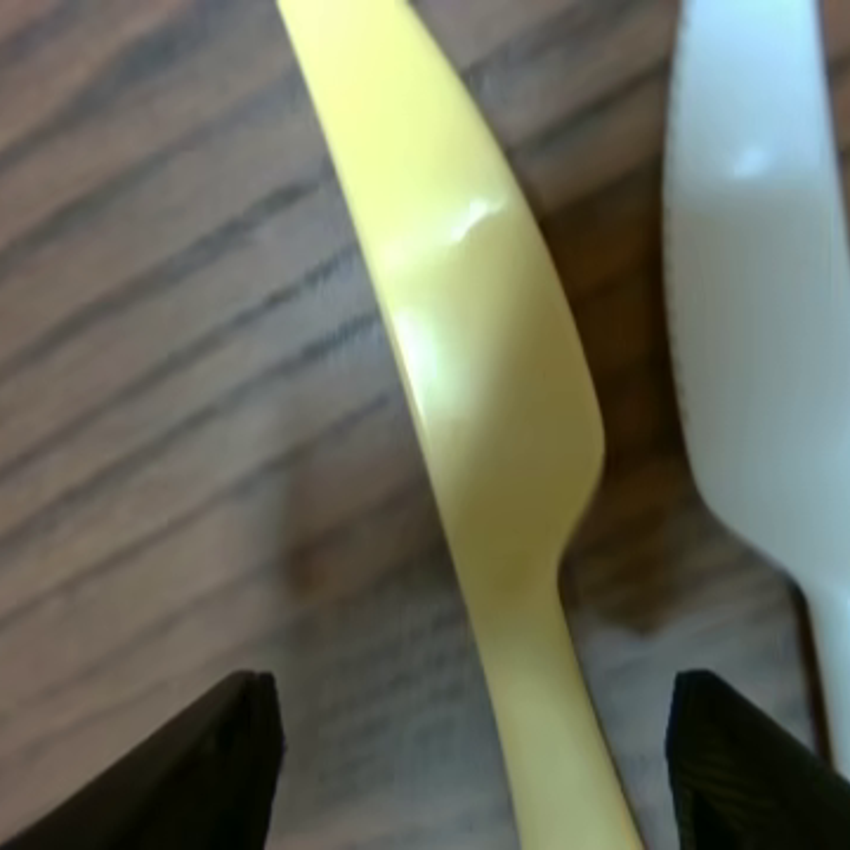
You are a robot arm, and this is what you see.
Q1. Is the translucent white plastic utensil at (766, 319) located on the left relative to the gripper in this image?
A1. No.

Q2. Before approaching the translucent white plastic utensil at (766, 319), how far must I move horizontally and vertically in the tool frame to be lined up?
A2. Right: 3.8 centimeters / up: 4.3 centimeters.

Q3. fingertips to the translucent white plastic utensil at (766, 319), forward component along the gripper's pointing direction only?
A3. 2.1 centimeters.

